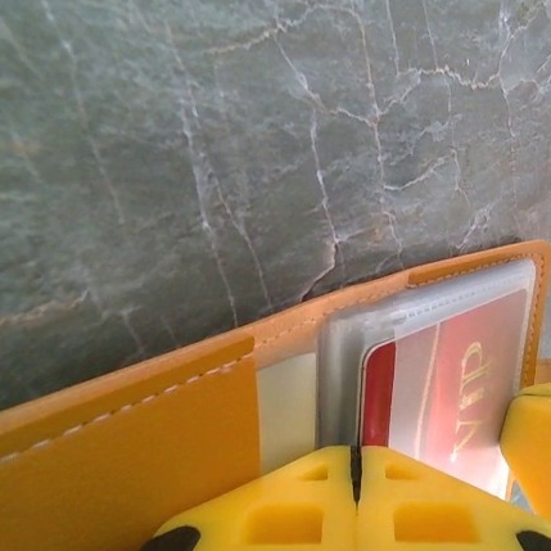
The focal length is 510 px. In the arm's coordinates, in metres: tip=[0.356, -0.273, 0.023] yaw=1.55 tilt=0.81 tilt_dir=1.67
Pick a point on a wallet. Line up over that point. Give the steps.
Wallet: pixel (63, 481)
Going straight down, the gripper lands at: (316, 447)
Gap right in the picture ≈ -0.045 m
Gap up in the picture ≈ 0.025 m, ignoring height (the point only appears below the landing spot because of the viewpoint)
Picture right, in the arm's axes = (cos(yaw), sin(yaw)) = (cos(1.55), sin(1.55)) = (0.021, 1.000)
Picture up, in the arm's axes = (-sin(yaw), cos(yaw)) = (-1.000, 0.021)
Move = gap right * picture right + gap up * picture up = -0.045 * (0.021, 1.000) + 0.025 * (-1.000, 0.021) = (-0.026, -0.044) m
Goal = tip + move = (0.356, -0.273) + (-0.026, -0.044) = (0.330, -0.317) m
Length of the move = sqrt((-0.026)^2 + (-0.044)^2) = 0.051 m
Lined up before the move (within 0.02 m)? 0.051 >= 0.02, so no
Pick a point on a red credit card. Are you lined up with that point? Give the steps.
Red credit card: pixel (439, 384)
Going straight down, the gripper lands at: (316, 447)
Gap right in the picture ≈ 0.024 m
Gap up in the picture ≈ 0.008 m
Picture right, in the arm's axes = (cos(yaw), sin(yaw)) = (cos(1.55), sin(1.55)) = (0.021, 1.000)
Picture up, in the arm's axes = (-sin(yaw), cos(yaw)) = (-1.000, 0.021)
Move = gap right * picture right + gap up * picture up = 0.024 * (0.021, 1.000) + 0.008 * (-1.000, 0.021) = (-0.007, 0.024) m
Goal = tip + move = (0.356, -0.273) + (-0.007, 0.024) = (0.349, -0.249) m
Length of the move = sqrt((-0.007)^2 + 0.024^2) = 0.025 m
Lined up (within 0.02 m)? 0.025 >= 0.02, so no
